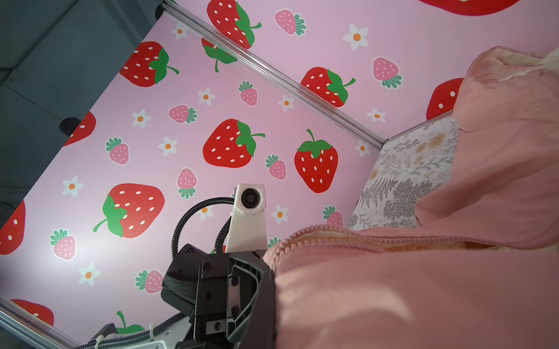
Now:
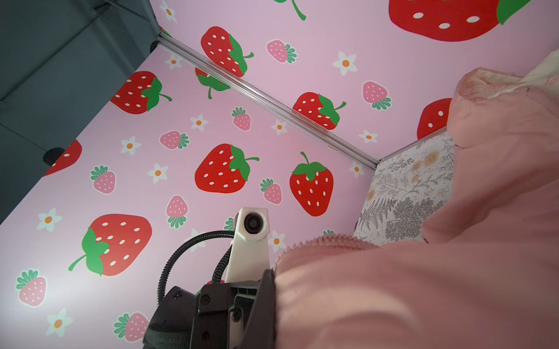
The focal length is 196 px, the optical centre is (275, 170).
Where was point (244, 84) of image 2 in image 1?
[251, 56]
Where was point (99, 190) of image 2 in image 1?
[115, 161]
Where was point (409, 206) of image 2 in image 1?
[409, 187]
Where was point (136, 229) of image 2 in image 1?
[150, 198]
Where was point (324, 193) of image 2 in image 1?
[328, 171]
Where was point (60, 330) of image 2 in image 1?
[90, 280]
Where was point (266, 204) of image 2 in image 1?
[269, 179]
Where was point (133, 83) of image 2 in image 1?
[141, 54]
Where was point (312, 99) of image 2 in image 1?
[320, 75]
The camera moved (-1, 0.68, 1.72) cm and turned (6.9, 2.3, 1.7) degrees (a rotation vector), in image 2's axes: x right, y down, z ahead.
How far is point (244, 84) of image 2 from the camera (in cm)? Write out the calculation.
In image 1: (251, 56)
Lens distortion: small, but non-square pixels can throw off triangulation
Depth ≈ 77.5 cm
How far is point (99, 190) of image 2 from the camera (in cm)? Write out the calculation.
In image 1: (115, 161)
Lens distortion: small
Corrected for the turn = (115, 161) rotated by (-6.9, -2.3, -1.7) degrees = (101, 190)
Parallax in x = 101 - 99 = 2 px, too small to triangulate
Depth ≈ 63.4 cm
